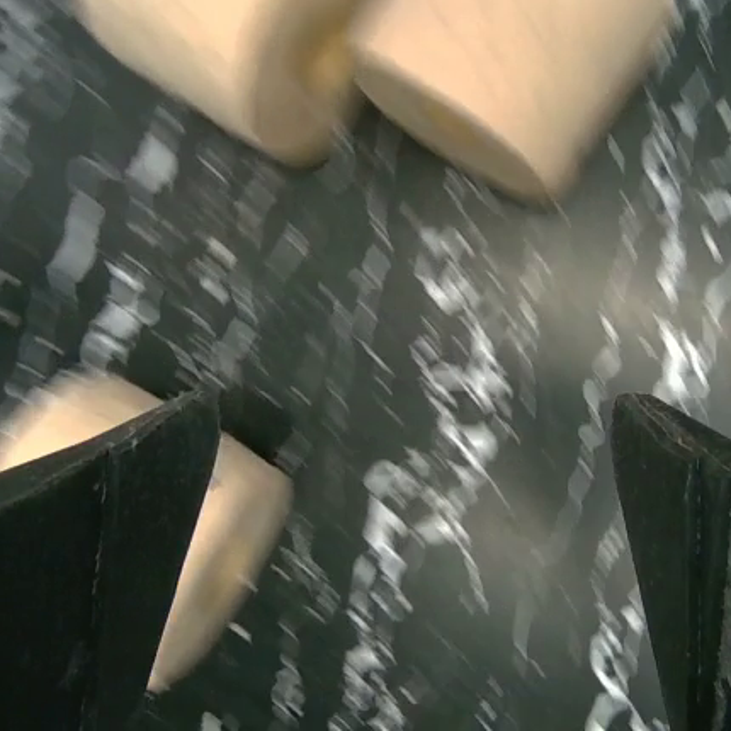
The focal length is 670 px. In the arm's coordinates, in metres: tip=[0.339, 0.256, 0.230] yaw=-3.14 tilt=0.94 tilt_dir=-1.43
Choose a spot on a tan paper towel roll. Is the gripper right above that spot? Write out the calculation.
Tan paper towel roll: pixel (223, 7)
Going straight down, the gripper lands at: (498, 379)
Error right in the image ≈ -0.103 m
Error up in the image ≈ 0.154 m
Image right, in the arm's axes = (cos(yaw), sin(yaw)) = (cos(-3.14), sin(-3.14)) = (-1.000, -0.002)
Image up, in the arm's axes = (-sin(yaw), cos(yaw)) = (0.002, -1.000)
Move = error right × image right + error up × image up = -0.103 × (-1.000, -0.002) + 0.154 × (0.002, -1.000) = (0.103, -0.154) m
Goal = tip + move = (0.339, 0.256) + (0.103, -0.154) = (0.442, 0.102) m
Distance to move = √(0.103² + (-0.154)²) = 0.185 m
Lined up (within 0.02 m)? 0.185 ≥ 0.02, so no
